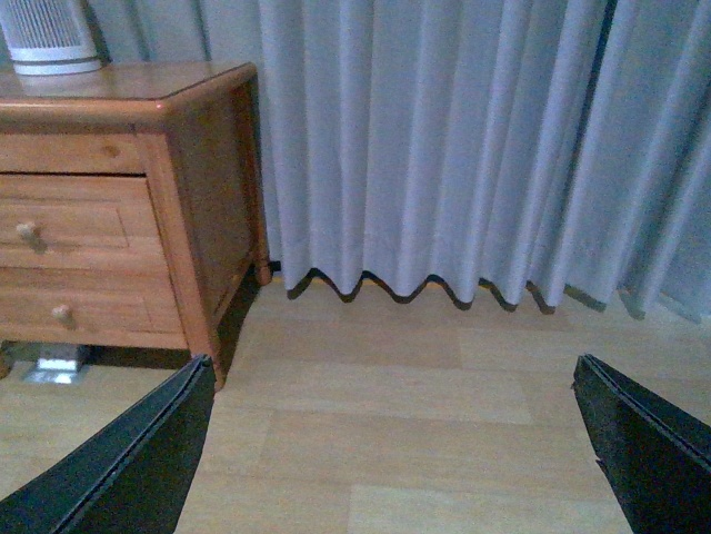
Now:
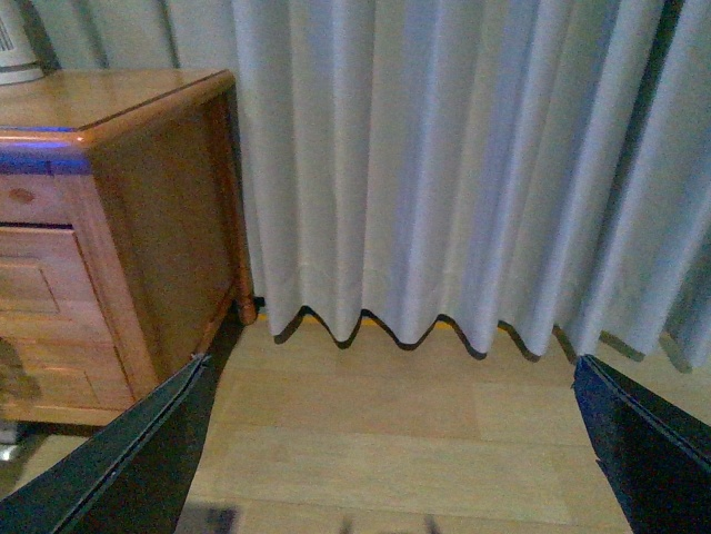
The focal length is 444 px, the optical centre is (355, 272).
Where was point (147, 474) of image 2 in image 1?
on the gripper
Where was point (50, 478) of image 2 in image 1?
on the gripper
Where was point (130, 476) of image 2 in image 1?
on the gripper
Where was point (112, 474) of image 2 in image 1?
on the gripper
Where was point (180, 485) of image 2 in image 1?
on the gripper
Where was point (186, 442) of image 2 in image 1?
on the gripper
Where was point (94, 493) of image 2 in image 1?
on the gripper
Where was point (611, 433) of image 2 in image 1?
on the gripper
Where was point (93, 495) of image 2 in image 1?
on the gripper
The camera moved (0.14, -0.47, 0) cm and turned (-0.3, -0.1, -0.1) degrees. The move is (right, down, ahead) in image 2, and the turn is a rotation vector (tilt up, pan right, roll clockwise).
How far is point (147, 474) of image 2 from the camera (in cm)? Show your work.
Same point in image 1: it moves with the camera, so can't triangulate
Depth ≈ 7.4 cm
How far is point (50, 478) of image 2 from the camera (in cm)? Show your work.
Same point in image 1: it moves with the camera, so can't triangulate
Depth ≈ 6.5 cm
